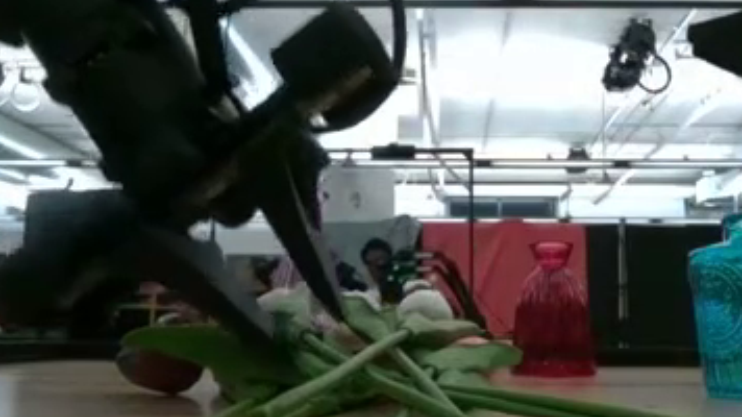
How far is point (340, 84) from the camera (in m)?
0.281
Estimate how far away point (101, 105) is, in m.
0.267
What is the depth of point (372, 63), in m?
0.275
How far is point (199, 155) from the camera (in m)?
0.271
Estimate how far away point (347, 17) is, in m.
0.255
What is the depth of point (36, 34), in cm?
27.6
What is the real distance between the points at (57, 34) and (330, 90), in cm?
10.9
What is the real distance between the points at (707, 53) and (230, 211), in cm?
37.0
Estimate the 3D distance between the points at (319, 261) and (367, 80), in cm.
9.4
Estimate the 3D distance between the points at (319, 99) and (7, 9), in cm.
13.7
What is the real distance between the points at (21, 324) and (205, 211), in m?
0.100
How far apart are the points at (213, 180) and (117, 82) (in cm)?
5.1
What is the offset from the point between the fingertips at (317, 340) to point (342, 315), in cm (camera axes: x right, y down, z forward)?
1.1, -1.1, -0.6
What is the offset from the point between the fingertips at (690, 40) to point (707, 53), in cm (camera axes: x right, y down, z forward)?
1.7, 0.5, 1.3
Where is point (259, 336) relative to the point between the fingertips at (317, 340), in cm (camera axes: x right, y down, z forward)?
-2.2, -0.3, -0.7
